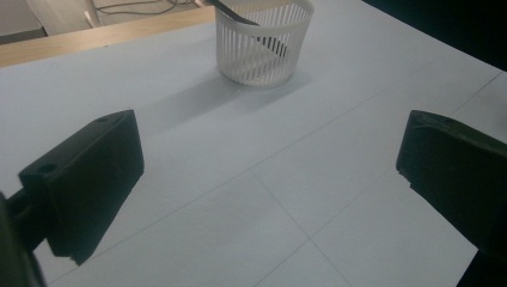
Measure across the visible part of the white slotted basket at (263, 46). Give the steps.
Real size ≈ 11.5 cm
Edges: (217, 43), (303, 43)
Size in the image = 303 − 217 = 86 px
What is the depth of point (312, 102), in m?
0.366
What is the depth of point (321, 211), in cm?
25.8
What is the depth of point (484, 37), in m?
0.551
